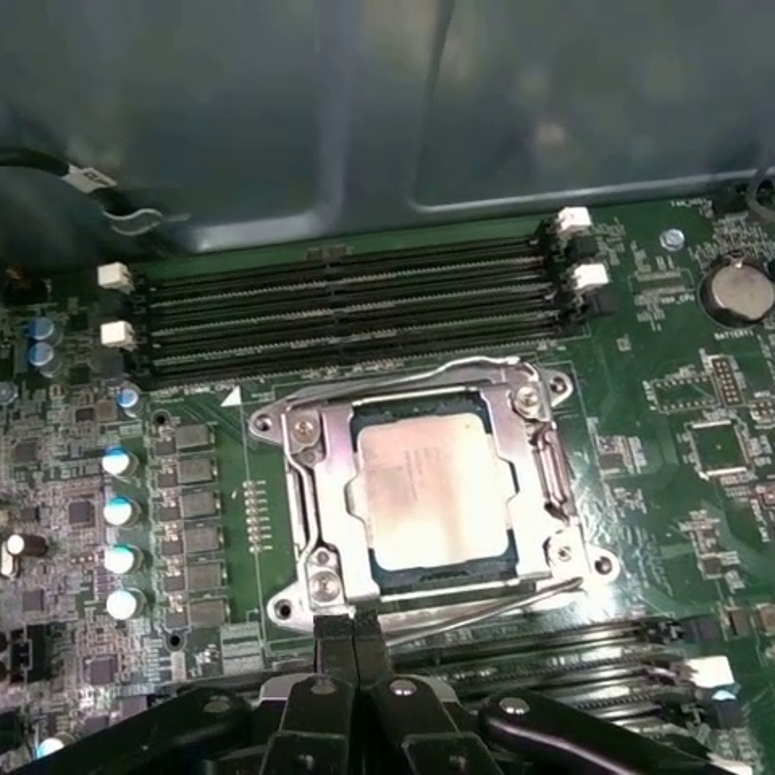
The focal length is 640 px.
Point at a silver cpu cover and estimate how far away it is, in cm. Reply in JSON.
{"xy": [430, 472], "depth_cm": 18.8}
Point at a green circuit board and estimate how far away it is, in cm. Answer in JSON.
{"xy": [691, 410], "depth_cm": 20.1}
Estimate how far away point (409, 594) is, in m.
0.179
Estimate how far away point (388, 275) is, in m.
0.215
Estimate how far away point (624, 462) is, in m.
0.196
